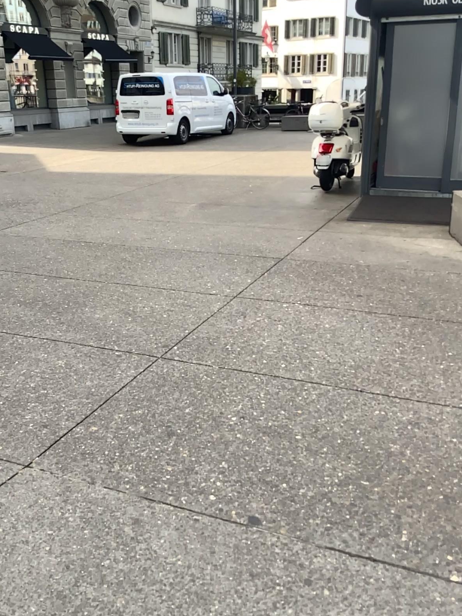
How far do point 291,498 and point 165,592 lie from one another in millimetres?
605

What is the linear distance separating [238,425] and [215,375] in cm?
50

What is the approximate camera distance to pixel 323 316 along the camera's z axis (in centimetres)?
396

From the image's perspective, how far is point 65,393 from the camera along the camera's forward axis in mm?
3075

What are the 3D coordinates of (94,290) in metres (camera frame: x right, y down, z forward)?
(-0.99, -0.13, 4.49)

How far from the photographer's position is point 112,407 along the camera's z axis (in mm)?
2933

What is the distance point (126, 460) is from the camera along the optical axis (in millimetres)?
2526

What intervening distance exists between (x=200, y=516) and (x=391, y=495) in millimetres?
691

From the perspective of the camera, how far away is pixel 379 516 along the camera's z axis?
219 centimetres

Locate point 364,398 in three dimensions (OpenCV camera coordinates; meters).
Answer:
(0.63, 0.43, 2.96)

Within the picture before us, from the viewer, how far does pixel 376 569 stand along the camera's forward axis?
1.96m

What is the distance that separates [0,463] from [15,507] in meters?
0.32

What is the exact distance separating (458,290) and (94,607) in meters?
3.40

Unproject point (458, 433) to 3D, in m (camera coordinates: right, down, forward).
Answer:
(0.95, 0.52, 2.65)

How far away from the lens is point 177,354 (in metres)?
3.47

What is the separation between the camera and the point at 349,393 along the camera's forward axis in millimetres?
3022

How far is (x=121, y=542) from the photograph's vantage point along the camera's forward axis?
207cm

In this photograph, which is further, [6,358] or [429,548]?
[6,358]

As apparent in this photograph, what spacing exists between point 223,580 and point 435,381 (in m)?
1.63
